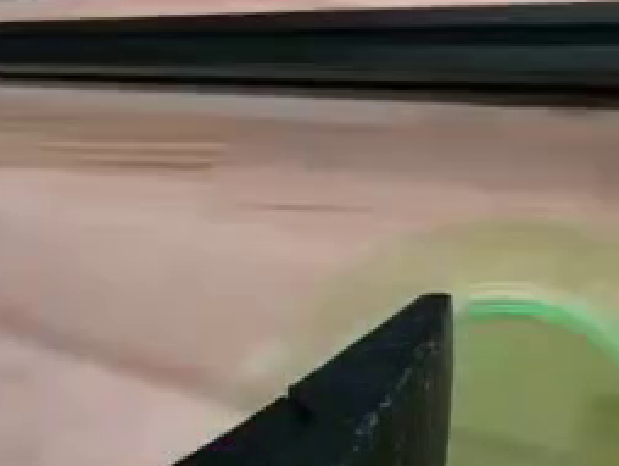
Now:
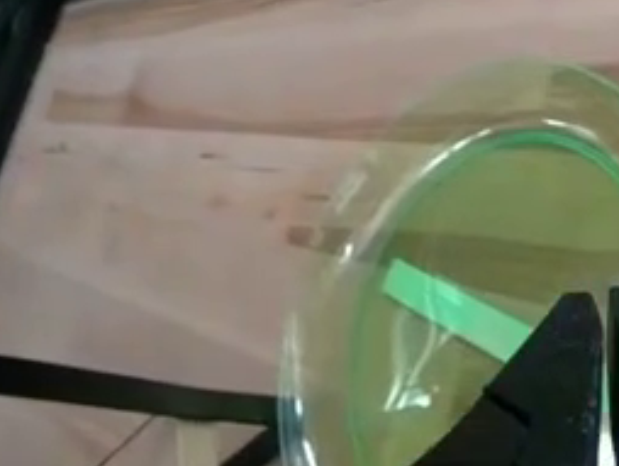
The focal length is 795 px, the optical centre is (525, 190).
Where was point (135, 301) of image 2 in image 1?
out of view
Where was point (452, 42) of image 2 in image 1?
hidden
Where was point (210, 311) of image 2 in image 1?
out of view
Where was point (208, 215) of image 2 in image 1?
out of view
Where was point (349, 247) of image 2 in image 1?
out of view
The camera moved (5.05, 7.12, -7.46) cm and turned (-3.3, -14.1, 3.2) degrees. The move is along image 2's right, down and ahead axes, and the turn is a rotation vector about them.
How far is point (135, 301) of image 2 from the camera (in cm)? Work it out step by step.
Match in image 1: out of view, so can't triangulate
Estimated depth ≈ 38.0 cm
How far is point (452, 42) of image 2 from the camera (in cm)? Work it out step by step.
Match in image 1: hidden, so can't triangulate
Estimated depth ≈ 28.3 cm
